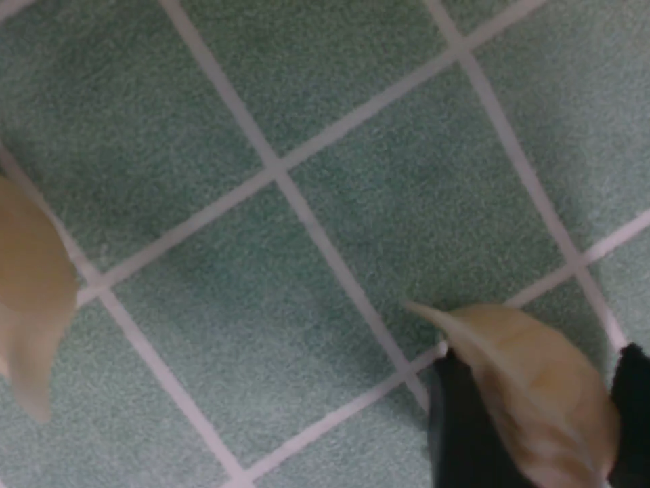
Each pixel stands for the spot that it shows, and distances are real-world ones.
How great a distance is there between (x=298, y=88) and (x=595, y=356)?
82 millimetres

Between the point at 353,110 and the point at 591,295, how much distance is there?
0.06m

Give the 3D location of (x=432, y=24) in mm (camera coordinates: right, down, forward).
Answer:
(20, -41, 117)

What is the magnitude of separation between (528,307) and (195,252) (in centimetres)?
6.8

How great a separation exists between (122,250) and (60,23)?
0.137 feet

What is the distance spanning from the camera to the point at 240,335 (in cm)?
12.0

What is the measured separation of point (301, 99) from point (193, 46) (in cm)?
2.2

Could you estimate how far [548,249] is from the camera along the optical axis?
0.416 ft

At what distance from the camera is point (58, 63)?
10.9 centimetres

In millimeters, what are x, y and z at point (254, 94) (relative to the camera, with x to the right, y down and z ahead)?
(-13, -28, 114)

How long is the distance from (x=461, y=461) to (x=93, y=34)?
0.09m

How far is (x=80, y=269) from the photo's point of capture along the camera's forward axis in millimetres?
114

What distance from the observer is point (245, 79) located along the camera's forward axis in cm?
11.4

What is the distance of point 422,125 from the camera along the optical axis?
0.12m

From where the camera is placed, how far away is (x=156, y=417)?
0.12 meters

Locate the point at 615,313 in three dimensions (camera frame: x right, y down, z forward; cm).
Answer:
(6.0, 1.4, 13.1)

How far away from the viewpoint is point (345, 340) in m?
0.12

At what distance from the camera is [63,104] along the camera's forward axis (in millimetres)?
110
